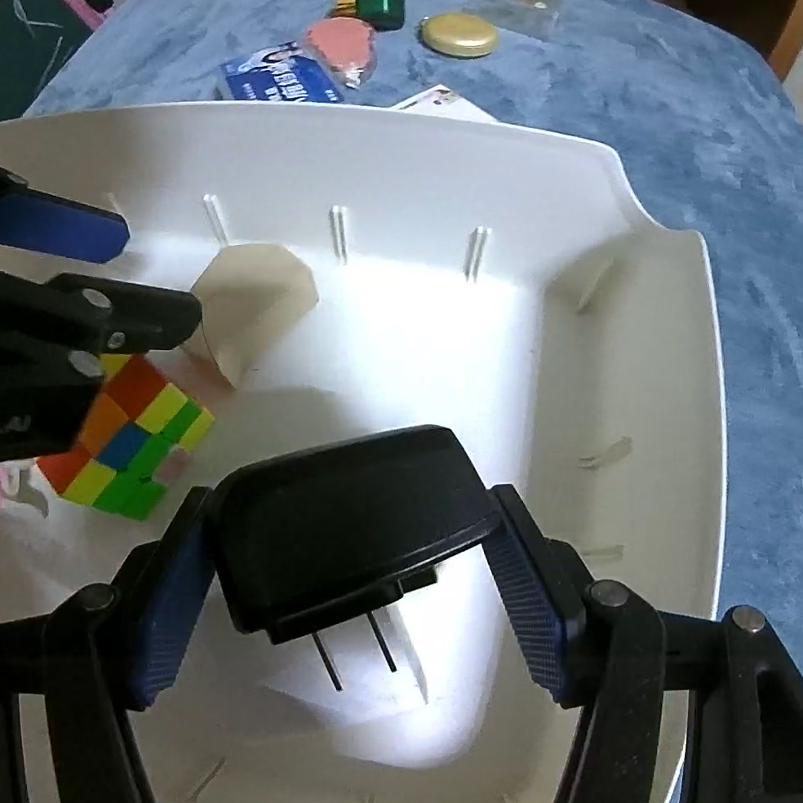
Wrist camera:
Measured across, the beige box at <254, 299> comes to 58 millimetres.
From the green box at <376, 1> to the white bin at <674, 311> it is 293 millimetres.
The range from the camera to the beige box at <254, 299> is 196 millimetres.
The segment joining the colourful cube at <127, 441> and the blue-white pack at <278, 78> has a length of 207 millimetres.
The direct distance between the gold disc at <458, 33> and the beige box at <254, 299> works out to 246 millimetres.
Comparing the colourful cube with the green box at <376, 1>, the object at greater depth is the green box.
